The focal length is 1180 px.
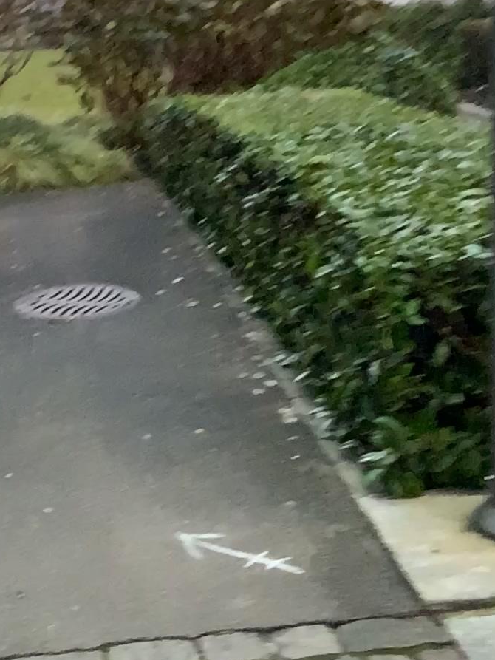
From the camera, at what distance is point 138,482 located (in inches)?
142

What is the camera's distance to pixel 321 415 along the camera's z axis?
4.03 metres

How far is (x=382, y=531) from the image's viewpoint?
3.26 m

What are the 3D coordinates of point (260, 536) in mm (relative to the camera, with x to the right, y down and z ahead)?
(32, 553, 3250)

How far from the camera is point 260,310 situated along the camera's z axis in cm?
491

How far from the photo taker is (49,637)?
2.79 metres

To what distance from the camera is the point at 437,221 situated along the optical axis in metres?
3.83

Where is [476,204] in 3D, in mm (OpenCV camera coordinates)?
(745, -411, 3900)

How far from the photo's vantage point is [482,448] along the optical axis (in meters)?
3.50

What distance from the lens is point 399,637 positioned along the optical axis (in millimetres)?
2811

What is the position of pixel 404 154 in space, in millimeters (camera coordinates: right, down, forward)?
(617, -690, 4662)

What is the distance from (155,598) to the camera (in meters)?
2.96
